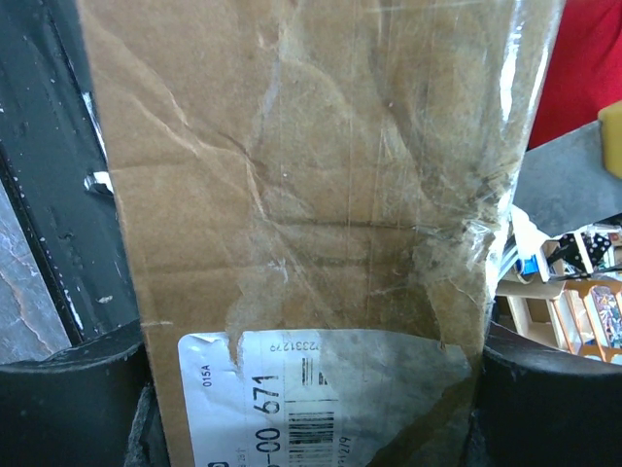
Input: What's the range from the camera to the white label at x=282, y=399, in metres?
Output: Estimated at 0.075 metres.
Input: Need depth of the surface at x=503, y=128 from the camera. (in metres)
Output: Looks like 0.063 metres.
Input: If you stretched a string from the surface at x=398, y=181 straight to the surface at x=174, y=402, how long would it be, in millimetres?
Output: Approximately 60 millimetres.
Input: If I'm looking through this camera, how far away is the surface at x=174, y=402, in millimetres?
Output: The surface at x=174, y=402 sits about 74 millimetres away.
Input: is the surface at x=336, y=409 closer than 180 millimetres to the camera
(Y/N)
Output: Y
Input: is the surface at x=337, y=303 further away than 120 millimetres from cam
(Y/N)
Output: N
